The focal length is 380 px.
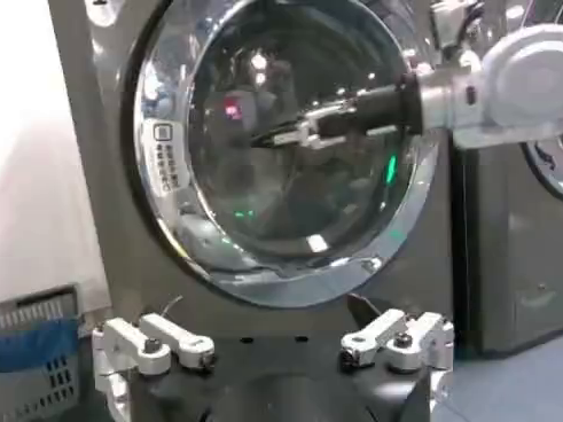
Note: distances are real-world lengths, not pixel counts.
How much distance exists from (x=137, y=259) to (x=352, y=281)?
1.246 feet

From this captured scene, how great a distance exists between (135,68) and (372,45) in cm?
40.9

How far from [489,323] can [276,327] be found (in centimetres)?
56.0

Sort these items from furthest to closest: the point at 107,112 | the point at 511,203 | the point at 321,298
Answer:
the point at 511,203
the point at 321,298
the point at 107,112

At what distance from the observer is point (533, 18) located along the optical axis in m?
0.853

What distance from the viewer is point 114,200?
21.16 inches

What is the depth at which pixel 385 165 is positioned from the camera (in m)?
0.745

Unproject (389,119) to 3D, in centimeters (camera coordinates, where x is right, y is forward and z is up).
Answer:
(10.9, 39.7, 9.3)

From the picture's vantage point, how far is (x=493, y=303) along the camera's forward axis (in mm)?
916

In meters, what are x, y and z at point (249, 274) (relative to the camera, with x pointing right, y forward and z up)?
(-0.053, 0.606, -0.102)

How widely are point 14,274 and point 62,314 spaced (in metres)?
0.386

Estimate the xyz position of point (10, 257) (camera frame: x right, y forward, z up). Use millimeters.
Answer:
(-964, 1267, -165)

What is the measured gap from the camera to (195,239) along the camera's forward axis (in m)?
0.567

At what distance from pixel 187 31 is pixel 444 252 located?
0.688 m

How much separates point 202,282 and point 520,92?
459 millimetres

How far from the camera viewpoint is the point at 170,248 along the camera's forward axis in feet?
1.823

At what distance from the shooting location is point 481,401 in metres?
0.795

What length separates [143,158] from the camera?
1.699ft

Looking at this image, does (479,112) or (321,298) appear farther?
(321,298)

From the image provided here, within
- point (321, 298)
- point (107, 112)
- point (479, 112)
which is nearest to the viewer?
point (479, 112)

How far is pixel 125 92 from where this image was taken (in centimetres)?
51.2

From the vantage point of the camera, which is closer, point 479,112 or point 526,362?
point 479,112

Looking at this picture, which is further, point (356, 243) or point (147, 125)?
point (356, 243)
